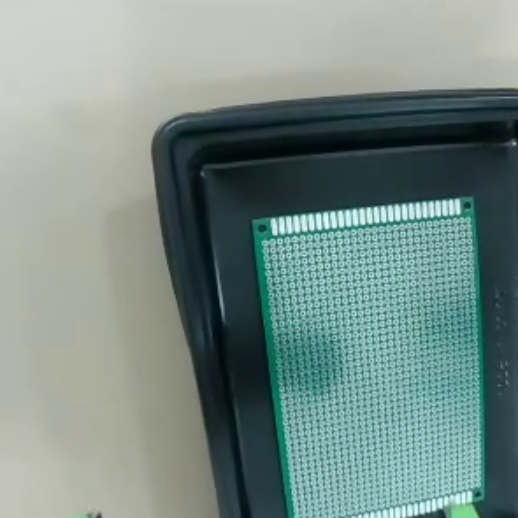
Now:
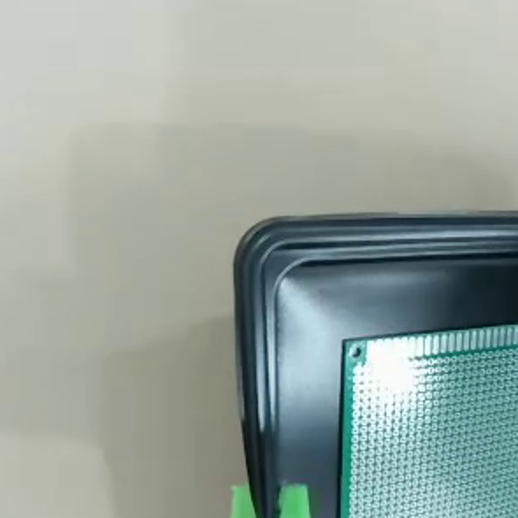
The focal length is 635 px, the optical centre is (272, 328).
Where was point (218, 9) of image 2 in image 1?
out of view
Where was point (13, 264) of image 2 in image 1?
out of view
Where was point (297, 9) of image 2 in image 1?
out of view
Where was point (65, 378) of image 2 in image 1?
out of view
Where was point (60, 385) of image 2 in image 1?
out of view
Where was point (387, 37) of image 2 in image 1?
out of view
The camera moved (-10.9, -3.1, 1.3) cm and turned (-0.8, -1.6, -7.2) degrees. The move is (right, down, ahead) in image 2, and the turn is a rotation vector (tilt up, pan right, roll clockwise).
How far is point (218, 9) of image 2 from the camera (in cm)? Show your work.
Same point in image 1: out of view, so can't triangulate
Estimated depth ≈ 16.0 cm
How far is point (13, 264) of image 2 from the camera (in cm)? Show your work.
Same point in image 1: out of view, so can't triangulate
Estimated depth ≈ 17.1 cm
